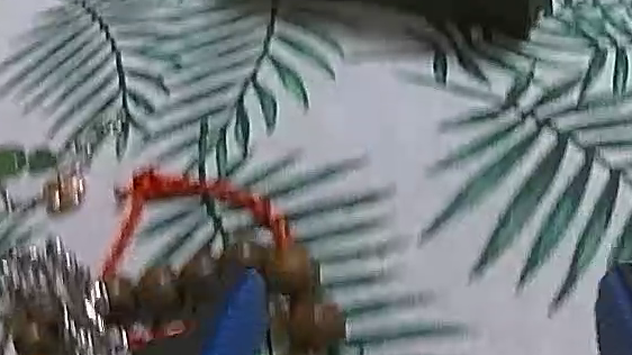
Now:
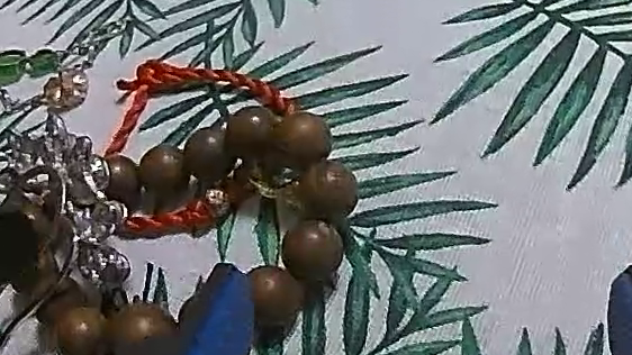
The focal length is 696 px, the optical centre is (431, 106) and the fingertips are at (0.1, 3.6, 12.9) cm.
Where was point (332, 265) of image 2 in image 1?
out of view
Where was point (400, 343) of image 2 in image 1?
out of view
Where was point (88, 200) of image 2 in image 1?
[89, 324]
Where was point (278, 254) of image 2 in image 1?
out of view
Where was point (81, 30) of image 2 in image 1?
[78, 126]
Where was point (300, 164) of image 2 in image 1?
[290, 295]
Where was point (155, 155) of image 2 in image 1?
[153, 277]
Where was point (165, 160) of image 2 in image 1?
[162, 283]
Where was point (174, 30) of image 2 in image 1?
[169, 132]
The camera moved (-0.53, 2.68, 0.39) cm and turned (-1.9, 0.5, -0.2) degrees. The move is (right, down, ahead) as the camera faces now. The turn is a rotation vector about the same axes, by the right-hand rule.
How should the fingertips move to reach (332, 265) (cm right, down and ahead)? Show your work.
Match in image 1: out of view, so can't triangulate
Depth by eye ≈ 14.7 cm
Right of the camera = (x − centre x) × depth ÷ focal length = (332 − 431) × 14.7 ÷ 696 = -2.1 cm
Down from the camera = (y − centre y) × depth ÷ focal length = (265 − 106) × 14.7 ÷ 696 = 3.4 cm
From the fingertips = (right, down, depth) − fingertips = (-2.1, 3.4, 14.7) − (0.1, 3.6, 12.9) = (-2.2, -0.2, 1.8) cm
If I closed now, would that point be between the fingertips? no
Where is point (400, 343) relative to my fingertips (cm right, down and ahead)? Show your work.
Match in image 1: out of view, so can't triangulate
Depth by eye ≈ 14.1 cm
Right of the camera ≈ -0.6 cm
Down from the camera ≈ 5.0 cm
From the fingertips = (right, down, depth) − fingertips = (-0.6, 5.0, 14.1) − (0.1, 3.6, 12.9) = (-0.7, 1.4, 1.2) cm
If I closed now, would that point be between the fingertips? maybe
